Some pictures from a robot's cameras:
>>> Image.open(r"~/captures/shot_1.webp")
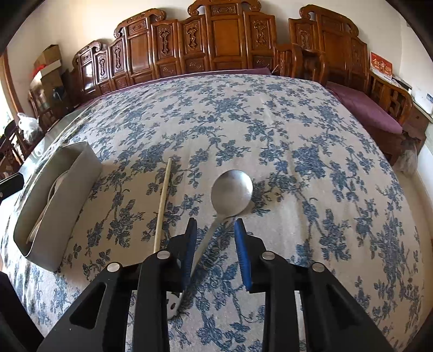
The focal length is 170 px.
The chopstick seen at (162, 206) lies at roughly 7in from the camera.
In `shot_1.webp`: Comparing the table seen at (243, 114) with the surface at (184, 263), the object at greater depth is the table seen at (243, 114).
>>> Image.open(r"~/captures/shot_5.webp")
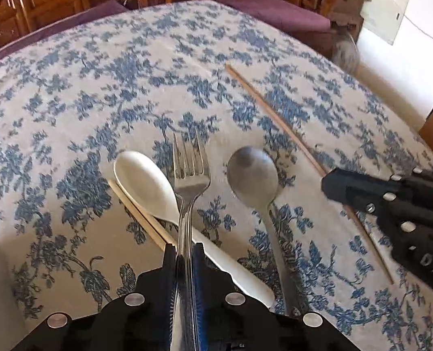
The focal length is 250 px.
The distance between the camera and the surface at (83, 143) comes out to 9in.
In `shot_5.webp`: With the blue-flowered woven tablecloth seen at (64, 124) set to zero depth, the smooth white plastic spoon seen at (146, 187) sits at -2in.
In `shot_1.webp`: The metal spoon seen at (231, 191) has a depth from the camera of 6in.
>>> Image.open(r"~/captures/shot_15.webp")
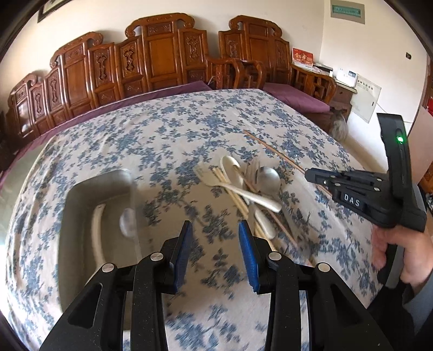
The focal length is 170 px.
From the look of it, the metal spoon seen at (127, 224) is 8in from the camera.
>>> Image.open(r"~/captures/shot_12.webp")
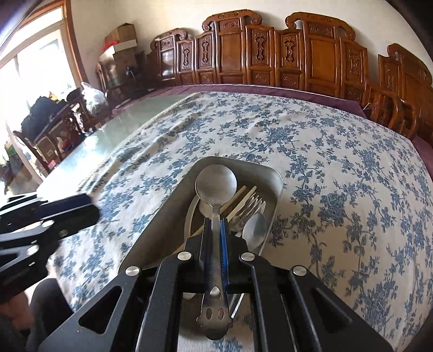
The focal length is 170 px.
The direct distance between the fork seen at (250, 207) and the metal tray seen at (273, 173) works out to 2in.
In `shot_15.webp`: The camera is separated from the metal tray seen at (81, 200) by 8in.
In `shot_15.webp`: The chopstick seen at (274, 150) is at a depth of 13in.
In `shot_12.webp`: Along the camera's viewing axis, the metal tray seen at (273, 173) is 8in out.
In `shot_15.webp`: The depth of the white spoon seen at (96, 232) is 7in.
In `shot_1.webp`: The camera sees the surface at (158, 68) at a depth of 41in.
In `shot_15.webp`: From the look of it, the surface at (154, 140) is 14in from the camera.
